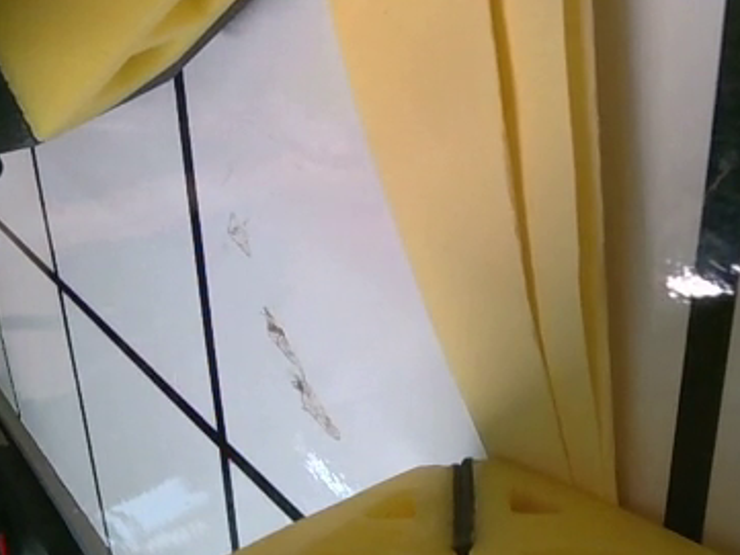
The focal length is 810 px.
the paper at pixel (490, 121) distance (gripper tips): 4.6 cm
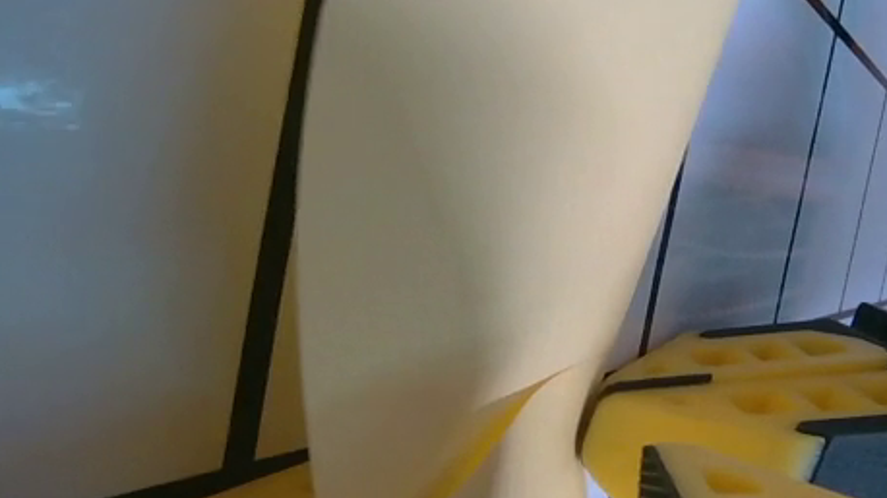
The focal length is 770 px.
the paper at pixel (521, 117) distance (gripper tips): 4.4 cm
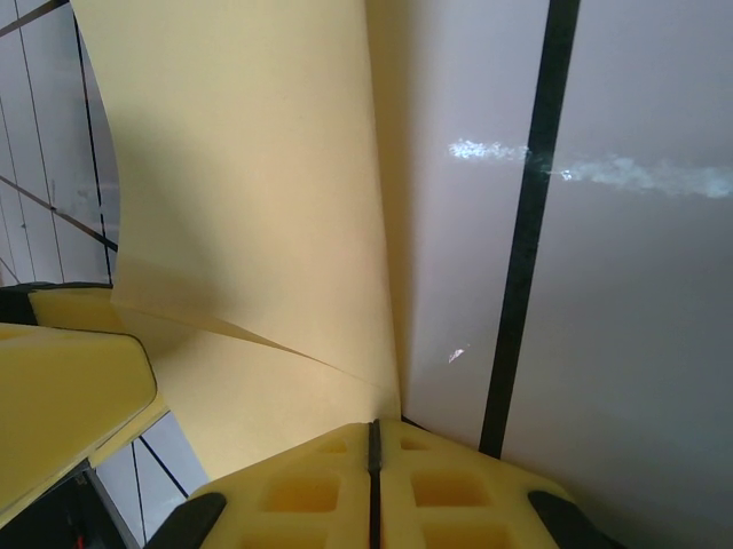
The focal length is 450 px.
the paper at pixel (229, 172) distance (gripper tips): 7.0 cm
